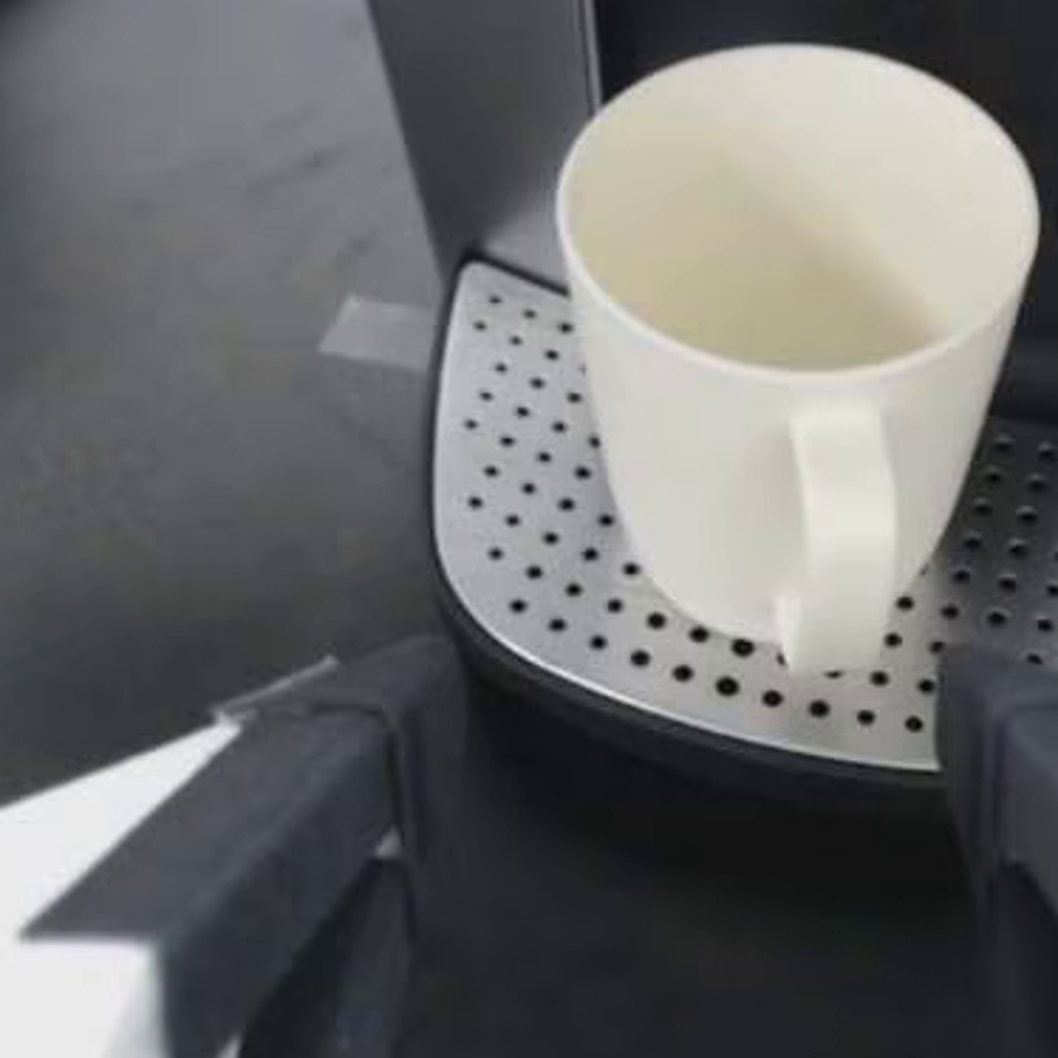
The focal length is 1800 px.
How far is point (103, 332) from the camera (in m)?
0.442
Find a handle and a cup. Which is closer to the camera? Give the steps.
Handle: at (833, 609), depth ≈ 29.5 cm
Cup: at (801, 224), depth ≈ 34.0 cm
Depths: 29.5 < 34.0
Answer: handle
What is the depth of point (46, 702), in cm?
38.2
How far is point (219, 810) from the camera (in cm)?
8.6
